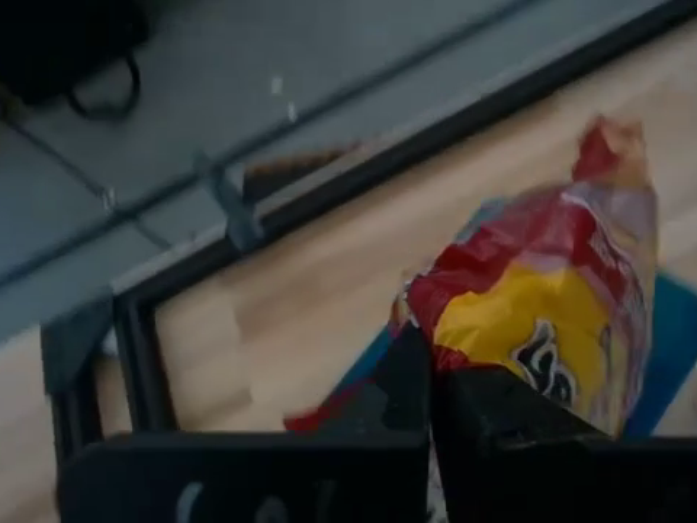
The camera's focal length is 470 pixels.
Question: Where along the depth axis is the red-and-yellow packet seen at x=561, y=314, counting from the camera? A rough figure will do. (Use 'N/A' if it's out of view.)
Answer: Around 4 inches.

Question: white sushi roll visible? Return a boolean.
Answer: False

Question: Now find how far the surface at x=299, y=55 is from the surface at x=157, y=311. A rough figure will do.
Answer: Around 62 inches.

